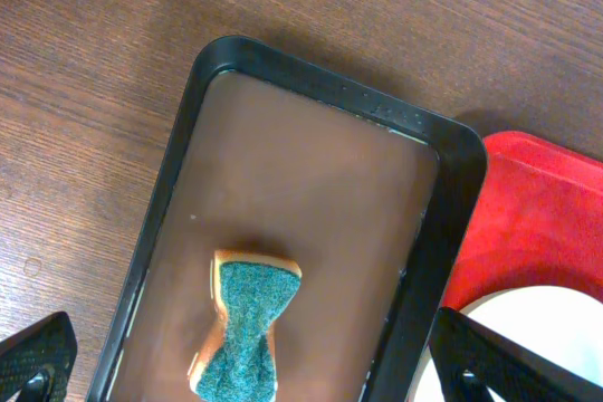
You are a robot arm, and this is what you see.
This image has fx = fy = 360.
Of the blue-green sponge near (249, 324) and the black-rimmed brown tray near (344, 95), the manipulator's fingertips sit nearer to the blue-green sponge.
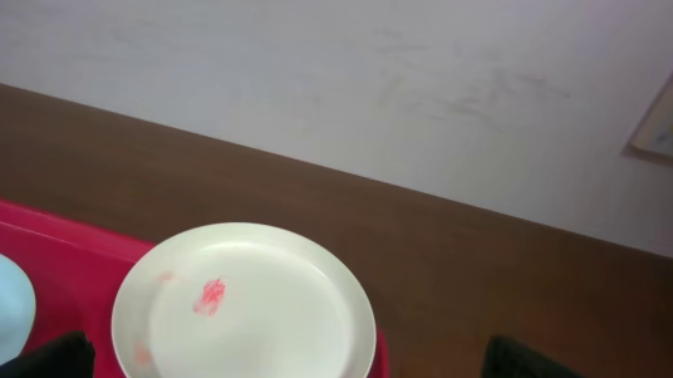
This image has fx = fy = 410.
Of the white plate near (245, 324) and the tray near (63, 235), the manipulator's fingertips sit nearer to the white plate.
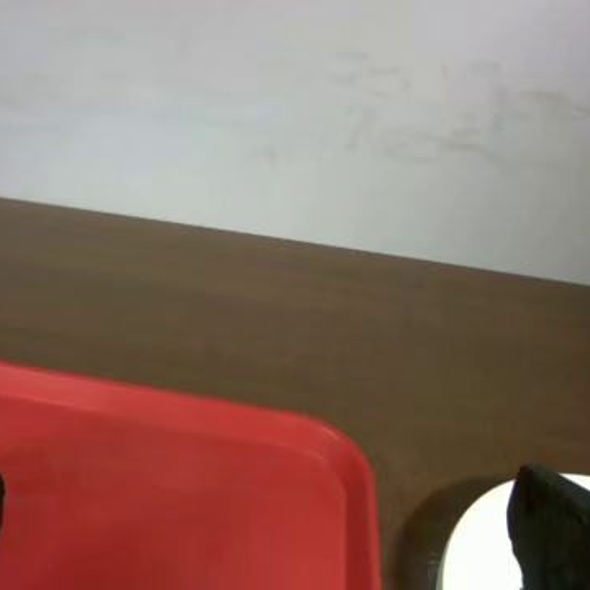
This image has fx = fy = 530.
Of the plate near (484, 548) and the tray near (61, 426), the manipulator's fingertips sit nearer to the plate.
